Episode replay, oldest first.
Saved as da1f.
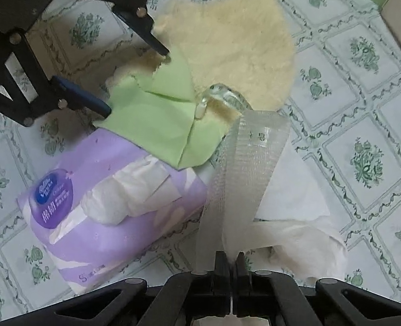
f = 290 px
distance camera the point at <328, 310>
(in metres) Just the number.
0.070
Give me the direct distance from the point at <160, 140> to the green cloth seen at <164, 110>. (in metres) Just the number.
0.029
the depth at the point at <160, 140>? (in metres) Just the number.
0.202
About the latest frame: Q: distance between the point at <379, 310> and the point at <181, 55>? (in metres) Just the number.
0.231
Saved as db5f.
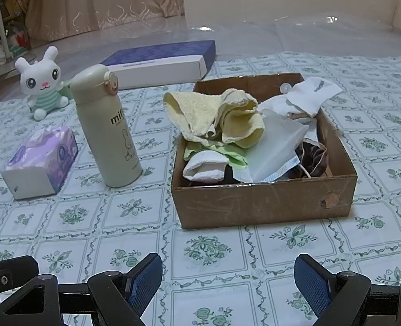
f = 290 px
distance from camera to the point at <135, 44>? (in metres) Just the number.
1.254
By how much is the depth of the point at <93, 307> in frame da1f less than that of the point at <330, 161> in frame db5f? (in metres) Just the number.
0.320
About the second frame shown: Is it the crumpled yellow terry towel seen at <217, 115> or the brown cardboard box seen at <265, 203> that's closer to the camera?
brown cardboard box
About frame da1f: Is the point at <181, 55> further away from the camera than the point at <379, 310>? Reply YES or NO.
YES
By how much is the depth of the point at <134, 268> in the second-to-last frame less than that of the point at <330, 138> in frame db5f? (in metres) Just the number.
0.144
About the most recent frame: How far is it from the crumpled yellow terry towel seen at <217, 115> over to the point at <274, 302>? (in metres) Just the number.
0.266
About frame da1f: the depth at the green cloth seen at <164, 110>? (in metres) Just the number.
0.219
